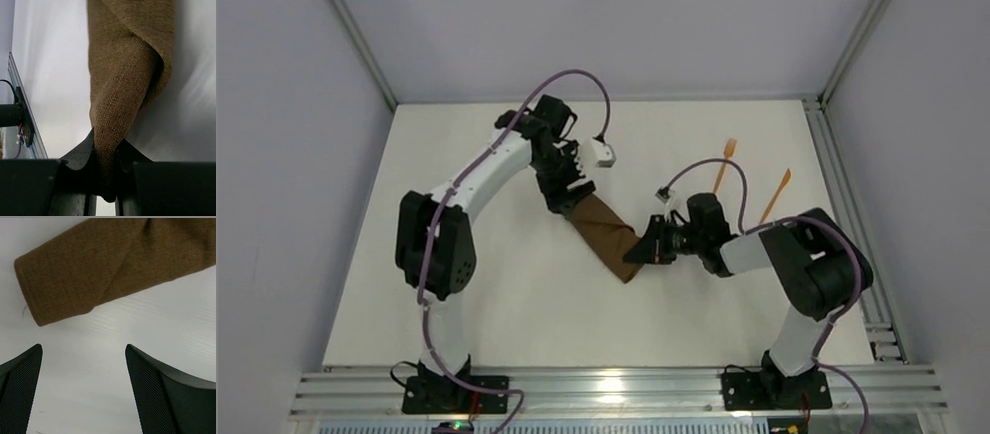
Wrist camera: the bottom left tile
Seen from the camera, the napkin @ (91, 276) lies at a depth of 0.186 meters.
The left/right displacement of the napkin @ (91, 276) relative to the tool tip is 0.009 meters right.
